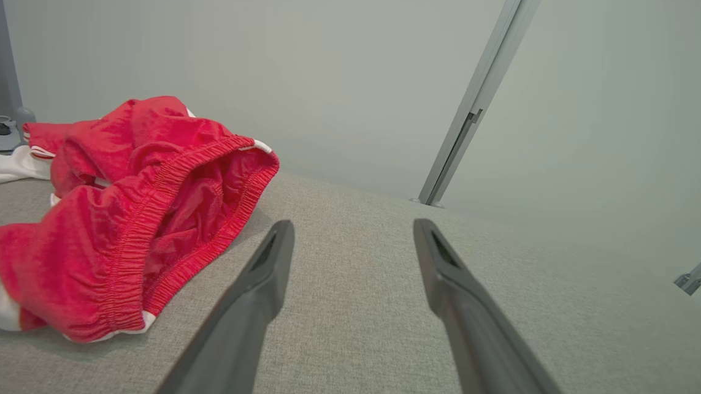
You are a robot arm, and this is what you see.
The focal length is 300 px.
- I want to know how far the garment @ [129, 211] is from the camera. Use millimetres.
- Estimated at 205mm.
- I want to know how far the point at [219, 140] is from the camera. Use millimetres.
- Estimated at 257mm.
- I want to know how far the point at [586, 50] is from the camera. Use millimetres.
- Estimated at 596mm.
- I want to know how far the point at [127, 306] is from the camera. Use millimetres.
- Estimated at 180mm.
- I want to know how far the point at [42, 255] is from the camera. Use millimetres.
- Estimated at 161mm.
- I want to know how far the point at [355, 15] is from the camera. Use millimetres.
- Estimated at 560mm.
